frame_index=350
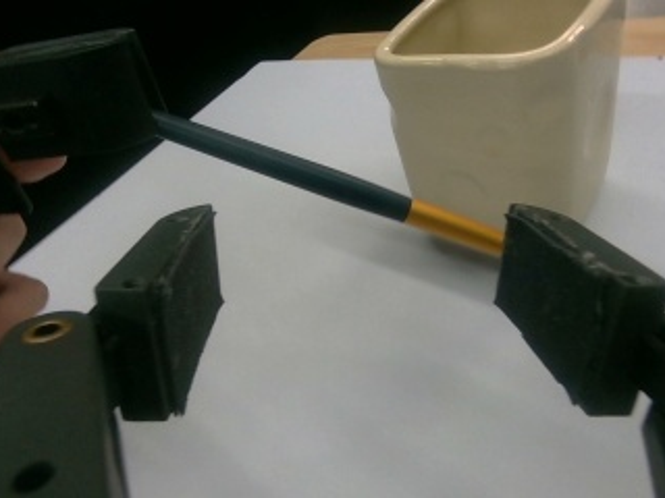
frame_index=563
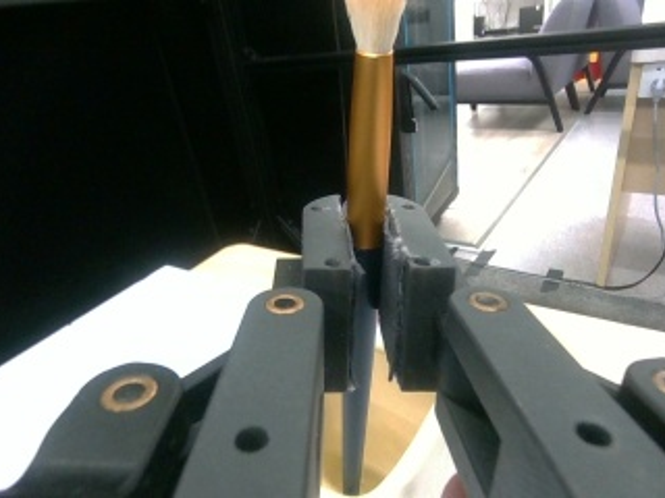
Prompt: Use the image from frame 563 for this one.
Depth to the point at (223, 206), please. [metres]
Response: 1.39 m

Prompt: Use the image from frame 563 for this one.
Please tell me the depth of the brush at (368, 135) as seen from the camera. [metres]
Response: 0.10 m

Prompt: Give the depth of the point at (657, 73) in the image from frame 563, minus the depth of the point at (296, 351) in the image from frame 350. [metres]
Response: 0.90 m

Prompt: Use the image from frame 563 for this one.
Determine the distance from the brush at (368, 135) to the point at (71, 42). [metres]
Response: 1.16 m

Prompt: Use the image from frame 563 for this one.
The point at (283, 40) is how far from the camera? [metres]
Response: 1.25 m

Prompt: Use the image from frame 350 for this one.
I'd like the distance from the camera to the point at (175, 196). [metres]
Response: 0.39 m

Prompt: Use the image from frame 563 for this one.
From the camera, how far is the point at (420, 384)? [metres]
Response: 0.09 m

